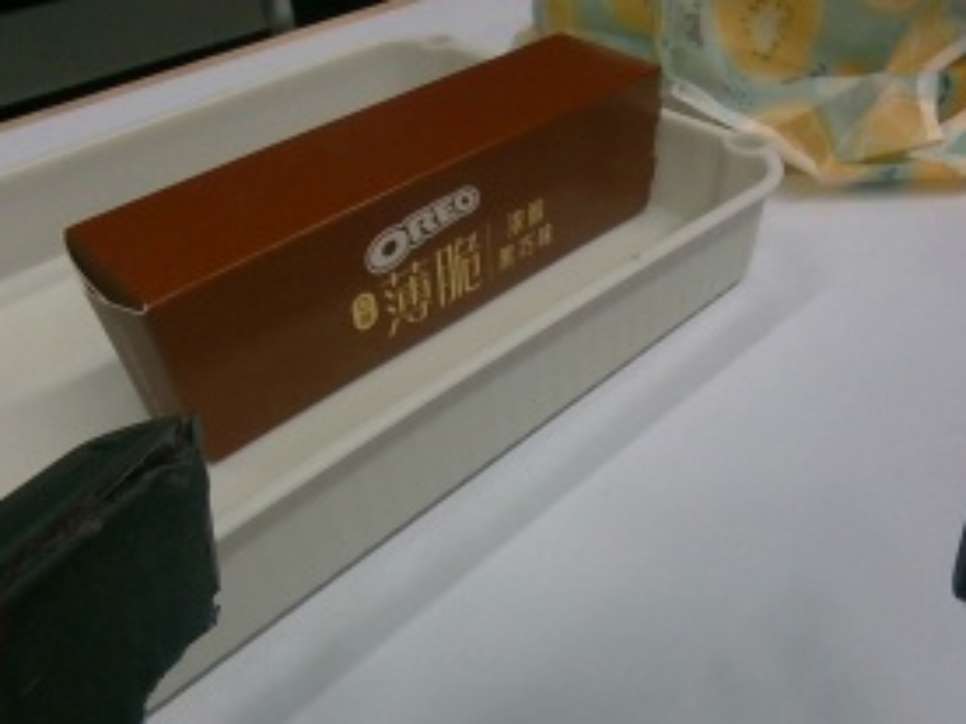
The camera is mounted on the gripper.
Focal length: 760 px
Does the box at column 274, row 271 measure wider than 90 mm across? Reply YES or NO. NO
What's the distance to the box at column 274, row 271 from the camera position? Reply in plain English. The z-distance from the camera to the box at column 274, row 271 is 19.2 cm.
